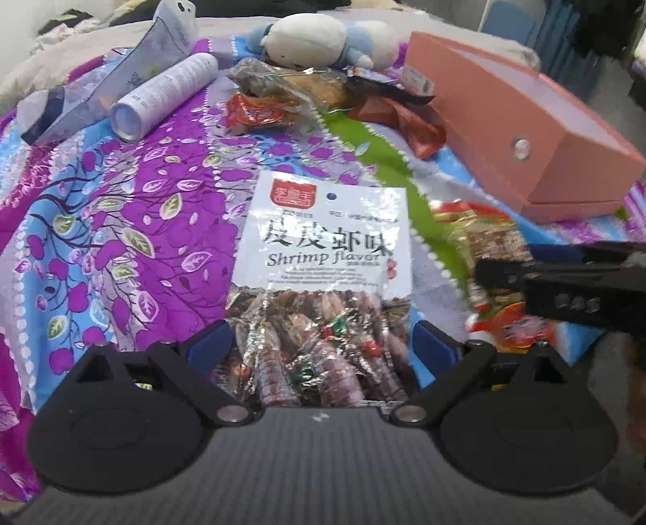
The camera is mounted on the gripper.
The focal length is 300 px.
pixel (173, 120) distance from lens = 32.4 cm
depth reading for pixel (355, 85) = 35.5 cm
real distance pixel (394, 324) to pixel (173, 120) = 34.8 cm
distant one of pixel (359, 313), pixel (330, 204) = pixel (330, 204)
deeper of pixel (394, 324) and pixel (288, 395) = pixel (394, 324)
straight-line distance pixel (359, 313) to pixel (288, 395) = 6.1 cm
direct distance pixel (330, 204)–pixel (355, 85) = 22.9 cm
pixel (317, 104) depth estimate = 33.9 cm
